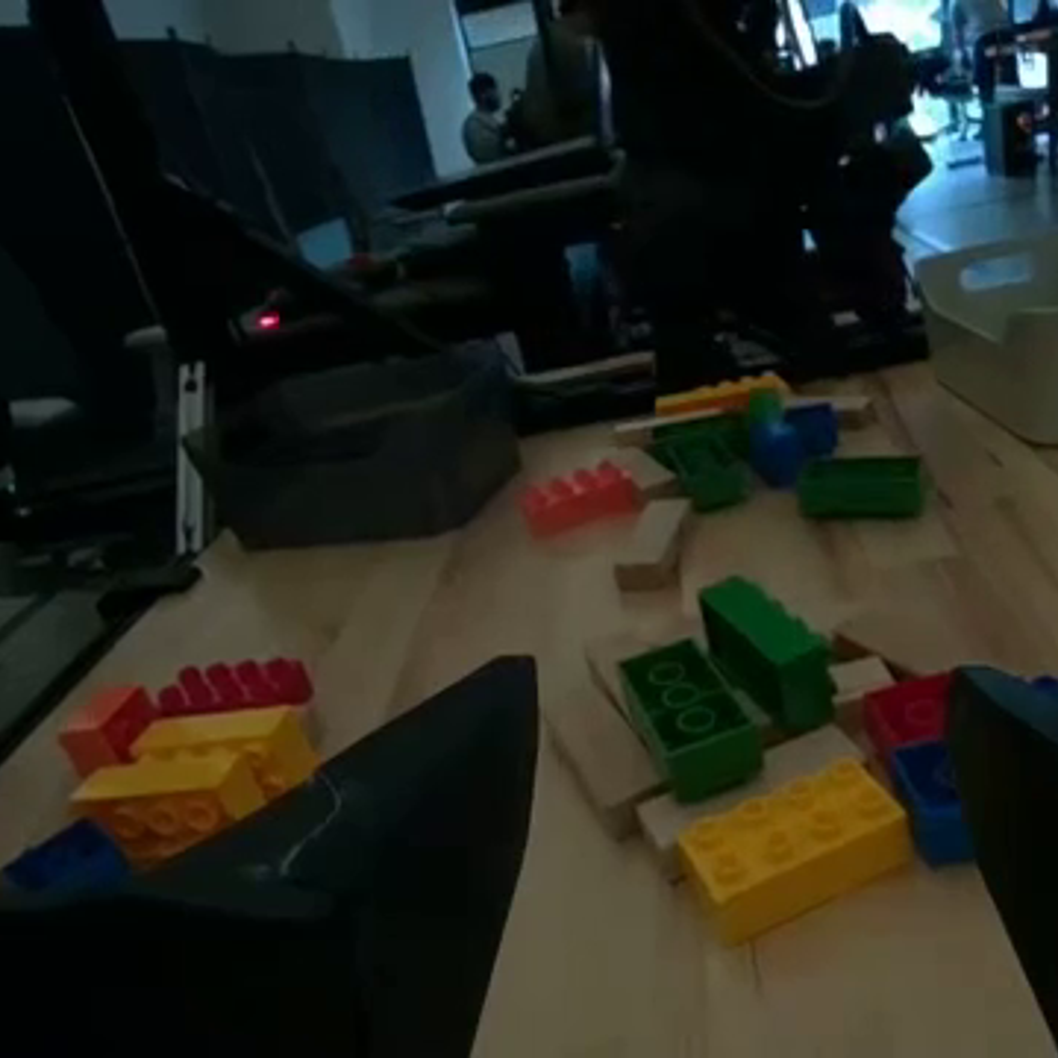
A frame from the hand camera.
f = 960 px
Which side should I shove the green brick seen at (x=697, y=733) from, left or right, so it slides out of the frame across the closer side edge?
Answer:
left
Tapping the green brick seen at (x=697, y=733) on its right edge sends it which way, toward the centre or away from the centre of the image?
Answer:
toward the centre
